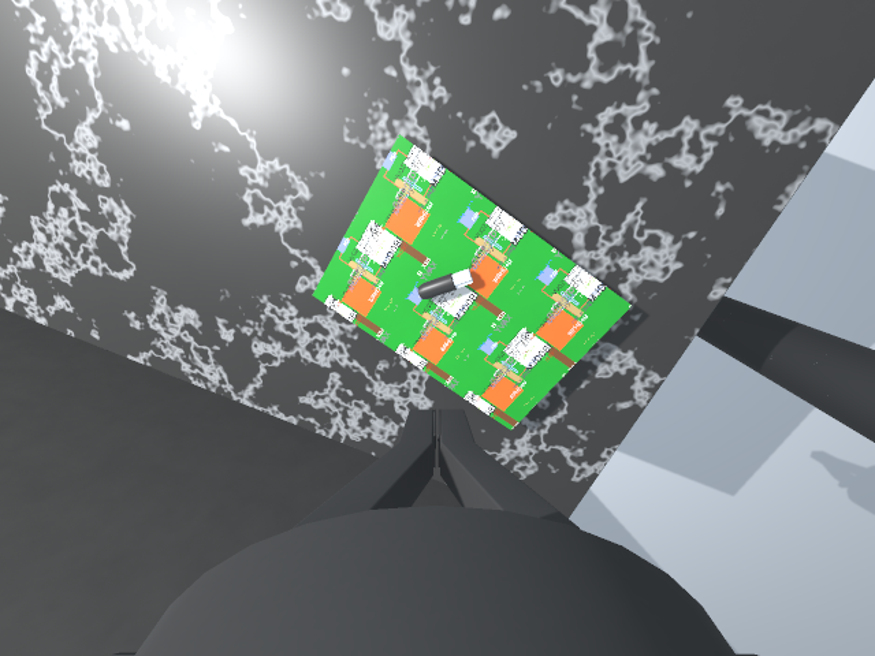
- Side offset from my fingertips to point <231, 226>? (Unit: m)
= 0.203 left
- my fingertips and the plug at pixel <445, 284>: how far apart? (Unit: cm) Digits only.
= 17.5
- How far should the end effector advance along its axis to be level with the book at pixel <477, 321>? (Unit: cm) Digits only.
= 18.6
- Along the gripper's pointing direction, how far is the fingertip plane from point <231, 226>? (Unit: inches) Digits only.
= 9.6
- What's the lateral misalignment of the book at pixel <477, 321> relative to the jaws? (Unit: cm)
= 3.6 right
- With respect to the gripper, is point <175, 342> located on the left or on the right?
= left
